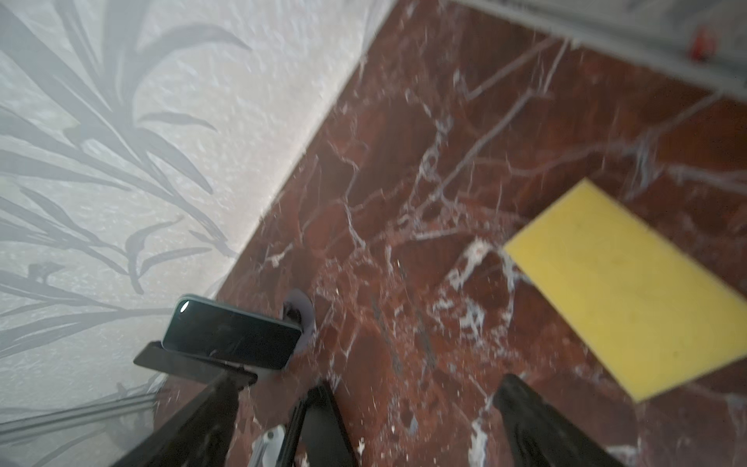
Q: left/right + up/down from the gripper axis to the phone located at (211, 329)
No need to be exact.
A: Left by 0.17 m / down by 0.14 m
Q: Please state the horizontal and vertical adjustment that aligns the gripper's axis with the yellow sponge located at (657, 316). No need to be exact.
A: Right by 0.17 m / down by 0.02 m
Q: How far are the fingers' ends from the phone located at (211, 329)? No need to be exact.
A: Approx. 0.28 m
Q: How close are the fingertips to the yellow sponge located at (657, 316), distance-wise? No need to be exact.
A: Approx. 0.18 m
